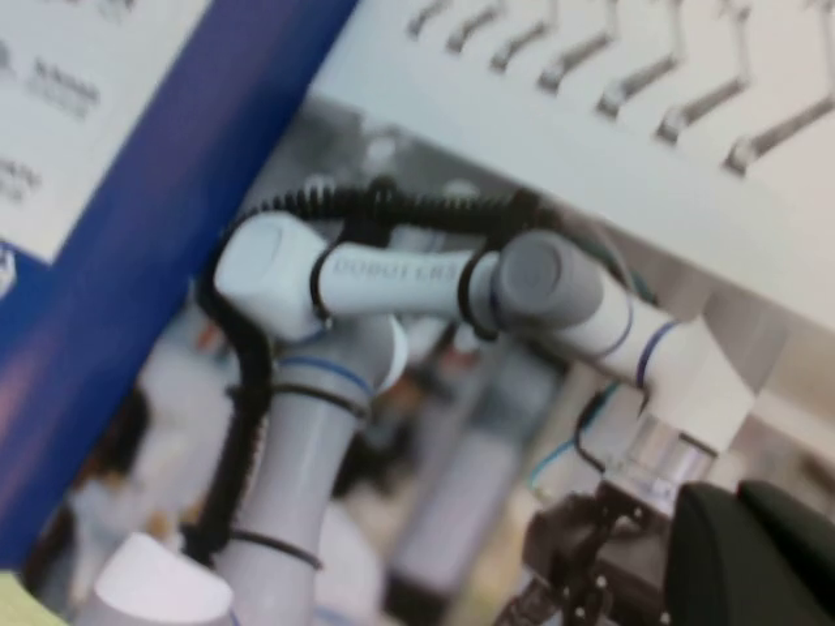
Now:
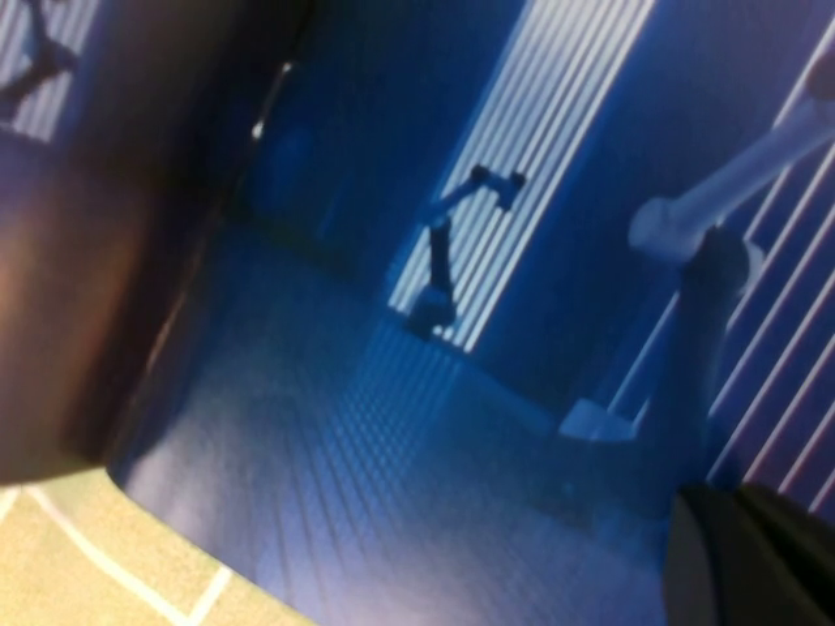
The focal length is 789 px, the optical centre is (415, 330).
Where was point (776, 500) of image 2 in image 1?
on the gripper
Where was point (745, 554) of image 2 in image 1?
on the gripper
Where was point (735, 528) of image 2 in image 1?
on the gripper
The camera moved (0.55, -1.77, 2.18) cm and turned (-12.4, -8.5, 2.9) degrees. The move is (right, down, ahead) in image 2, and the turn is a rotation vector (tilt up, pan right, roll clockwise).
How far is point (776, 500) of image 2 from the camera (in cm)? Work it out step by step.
Match in image 1: it moves with the camera, so can't triangulate
Depth by eye ≈ 10.9 cm
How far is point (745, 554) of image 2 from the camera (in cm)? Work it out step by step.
Match in image 1: it moves with the camera, so can't triangulate
Depth by eye ≈ 9.3 cm
